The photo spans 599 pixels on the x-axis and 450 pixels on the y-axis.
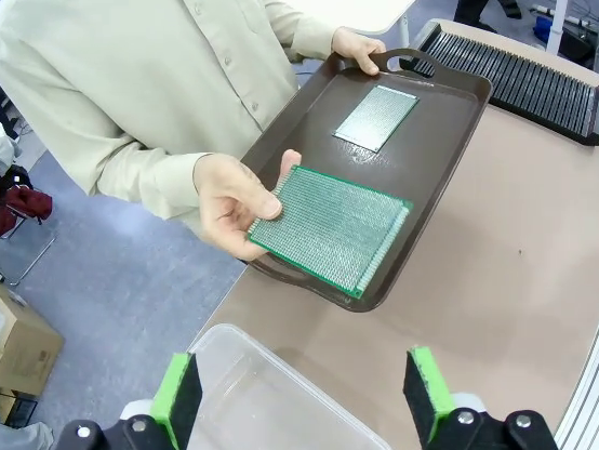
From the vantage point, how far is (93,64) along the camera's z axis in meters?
0.444

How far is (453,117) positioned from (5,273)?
277.8cm

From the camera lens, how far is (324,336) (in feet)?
1.985

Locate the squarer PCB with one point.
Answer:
(332, 229)

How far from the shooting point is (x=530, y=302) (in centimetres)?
54.4

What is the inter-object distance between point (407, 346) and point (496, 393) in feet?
0.529

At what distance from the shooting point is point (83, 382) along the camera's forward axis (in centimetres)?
160.5

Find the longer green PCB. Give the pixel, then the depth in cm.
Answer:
(376, 118), 58.3 cm

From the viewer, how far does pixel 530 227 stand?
0.599 meters

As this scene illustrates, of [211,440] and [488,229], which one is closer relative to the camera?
[211,440]

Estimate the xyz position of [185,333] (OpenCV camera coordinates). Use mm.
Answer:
(-503, 475, 1622)

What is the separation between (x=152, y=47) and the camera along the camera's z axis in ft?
1.558

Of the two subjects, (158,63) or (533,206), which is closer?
(158,63)

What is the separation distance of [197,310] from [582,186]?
1.518 m

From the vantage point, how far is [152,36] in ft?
1.534

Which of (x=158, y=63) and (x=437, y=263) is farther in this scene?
(x=437, y=263)

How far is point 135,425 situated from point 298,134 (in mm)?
570

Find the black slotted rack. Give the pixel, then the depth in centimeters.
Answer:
(519,76), 73.4 centimeters

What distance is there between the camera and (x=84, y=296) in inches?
72.57

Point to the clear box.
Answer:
[268,428]

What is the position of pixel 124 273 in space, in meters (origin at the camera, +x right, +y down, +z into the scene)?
(-0.892, 0.240, 1.848)
